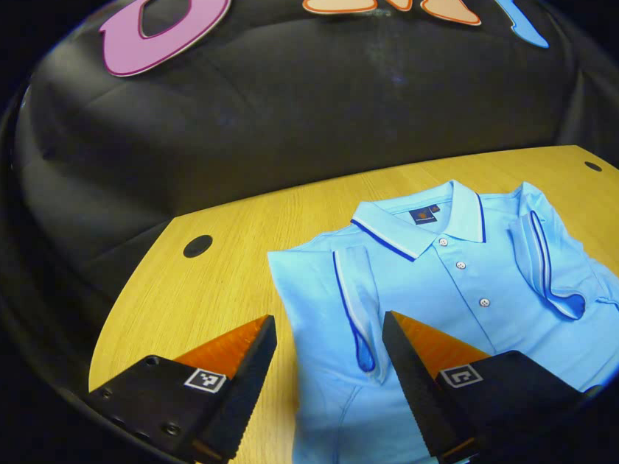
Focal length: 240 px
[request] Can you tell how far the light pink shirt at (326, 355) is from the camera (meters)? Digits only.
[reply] No light pink shirt visible
[request] Give a pixel on a black cloth wall, and its distance along the optical axis in meters.
[reply] (298, 124), 0.306 m
[request] the light blue short-sleeved polo shirt at (481, 300) vs point (277, 270), which is further away
[reply] point (277, 270)
[request] Locate the collar and estimate the distance from the camera (meters).
[reply] (423, 222), 0.241 m
[request] How far does point (406, 357) sit from point (474, 264) (meters)? Digits only.
[reply] 0.135
[request] Say the depth of the yellow wooden table at (201, 300). (in meters) Digits only.
[reply] 0.224
[request] Who's farther from the camera here, point (217, 101) or point (273, 190)?
[reply] point (273, 190)
